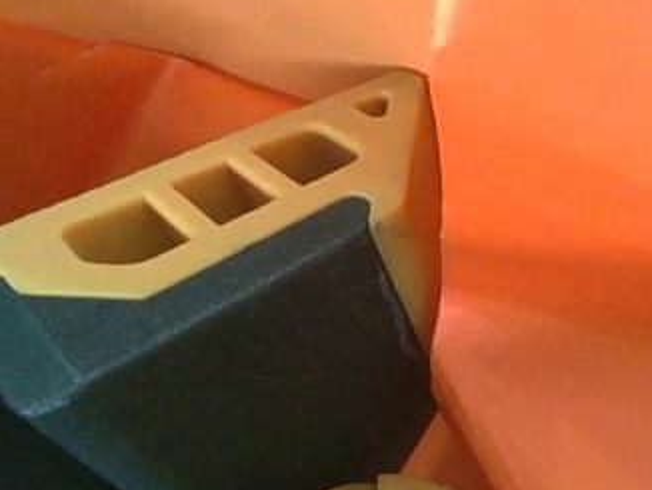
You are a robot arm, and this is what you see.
(1) Depth to the point at (33, 109), please.
A: 136 millimeters
B: 475 millimeters
C: 254 millimeters
Solution: A
(2) Depth to the point at (1, 387), please.
A: 121 millimeters
B: 68 millimeters
Solution: B
(3) Depth to the point at (159, 229), please.
A: 85 millimeters
B: 32 millimeters
C: 52 millimeters
Solution: A
(4) Depth to the point at (371, 307), please.
A: 84 millimeters
B: 139 millimeters
Solution: A
(5) Depth to the point at (317, 279), please.
A: 16 millimeters
B: 8 millimeters
C: 36 millimeters
D: 77 millimeters
Solution: D
(6) Depth to the point at (77, 187), please.
A: 314 millimeters
B: 146 millimeters
Solution: B
(7) From where this photo was taken, how far away is the point at (289, 401)?
A: 20 millimeters
B: 81 millimeters
C: 40 millimeters
Solution: B
(8) In three-dimensional space, how far apart are the point at (371, 307) and the point at (289, 401)?
Solution: 13 millimeters
